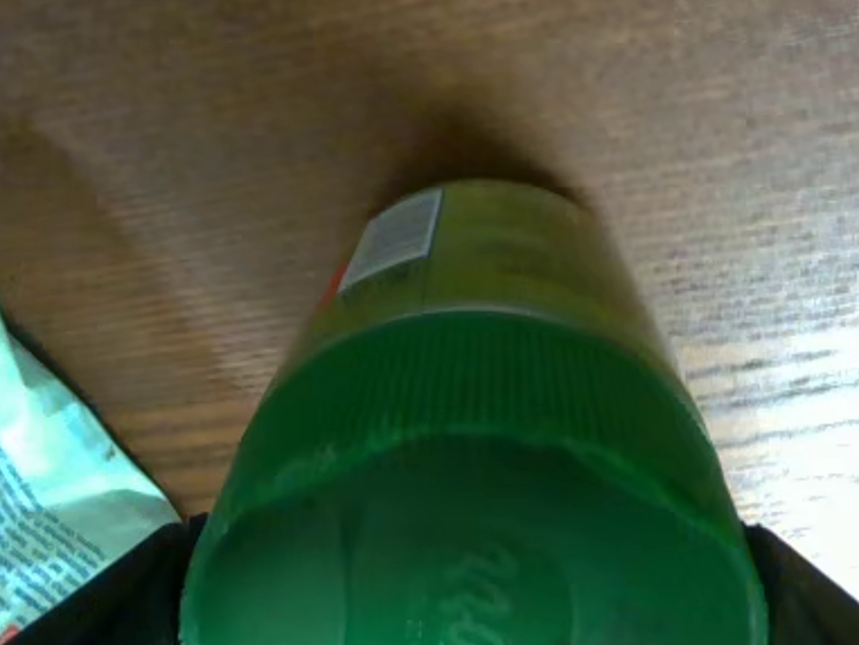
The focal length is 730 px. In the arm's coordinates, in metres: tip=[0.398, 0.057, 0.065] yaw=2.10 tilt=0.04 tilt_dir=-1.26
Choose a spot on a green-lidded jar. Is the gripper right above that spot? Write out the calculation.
Green-lidded jar: at (470, 553)
Going straight down, the gripper lands at: (465, 328)
Error right in the picture ≈ 0.003 m
Error up in the picture ≈ 0.021 m, ignoring height (the point only appears below the landing spot because of the viewpoint)
Picture right, in the arm's axes = (cos(yaw), sin(yaw)) = (cos(2.10), sin(2.10)) = (-0.505, 0.863)
Picture up, in the arm's axes = (-sin(yaw), cos(yaw)) = (-0.863, -0.505)
Move = error right × picture right + error up × picture up = 0.003 × (-0.505, 0.863) + 0.021 × (-0.863, -0.505) = (-0.020, -0.008) m
New position = tip + move = (0.398, 0.057) + (-0.020, -0.008) = (0.378, 0.049) m
Length of the move = √((-0.020)² + (-0.008)²) = 0.022 m
Lined up (within 0.02 m)? 0.022 ≥ 0.02, so no
